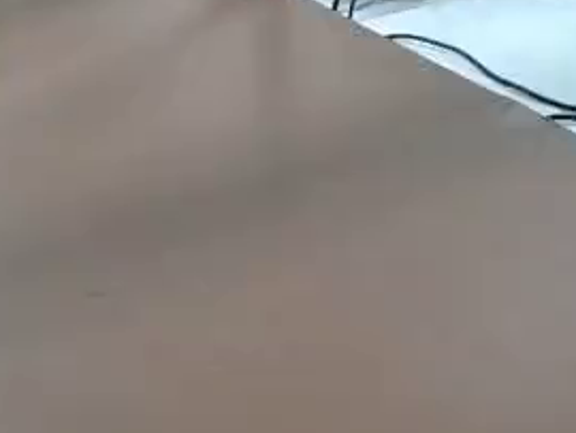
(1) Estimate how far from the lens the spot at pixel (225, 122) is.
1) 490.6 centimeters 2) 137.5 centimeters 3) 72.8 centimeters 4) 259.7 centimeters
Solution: 3
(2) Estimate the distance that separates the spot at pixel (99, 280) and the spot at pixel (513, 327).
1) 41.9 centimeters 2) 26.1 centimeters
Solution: 2
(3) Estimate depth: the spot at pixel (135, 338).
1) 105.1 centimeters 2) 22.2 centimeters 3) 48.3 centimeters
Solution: 3
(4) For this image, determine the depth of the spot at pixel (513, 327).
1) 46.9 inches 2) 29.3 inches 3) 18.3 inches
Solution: 3
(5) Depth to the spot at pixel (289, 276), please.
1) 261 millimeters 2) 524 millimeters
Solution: 2
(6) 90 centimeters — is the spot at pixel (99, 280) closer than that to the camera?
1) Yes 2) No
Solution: 1
